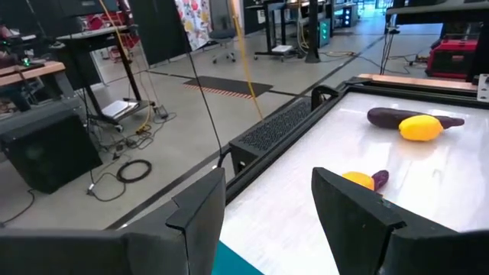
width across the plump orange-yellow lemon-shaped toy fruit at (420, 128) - 5 cm.
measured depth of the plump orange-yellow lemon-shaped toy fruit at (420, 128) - 46 cm.
